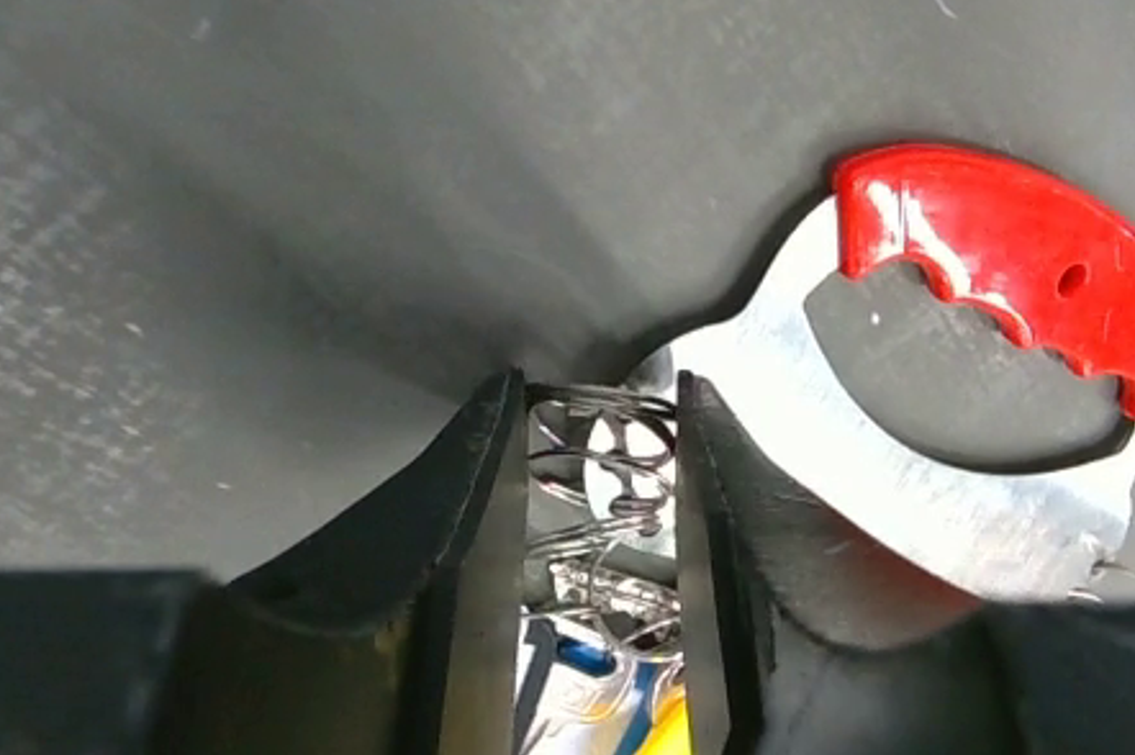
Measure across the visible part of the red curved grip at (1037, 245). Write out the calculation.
Physical span ≈ 2.7 cm
Opposite edges: (999, 322), (1068, 185)
Span in pixels = √((1068 - 999)² + (322 - 185)²) = 153 px
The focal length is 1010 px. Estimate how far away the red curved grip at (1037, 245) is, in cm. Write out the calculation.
Depth = focal length × physical span / span in pixels = 1010 × 2.7 / 153 = 17.8 cm
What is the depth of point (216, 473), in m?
0.139
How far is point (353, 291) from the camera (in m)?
0.134
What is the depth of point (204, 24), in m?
0.113
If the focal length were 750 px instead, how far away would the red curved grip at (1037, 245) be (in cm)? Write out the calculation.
Depth = focal length × physical span / span in pixels = 750 × 2.7 / 153 = 13.2 cm
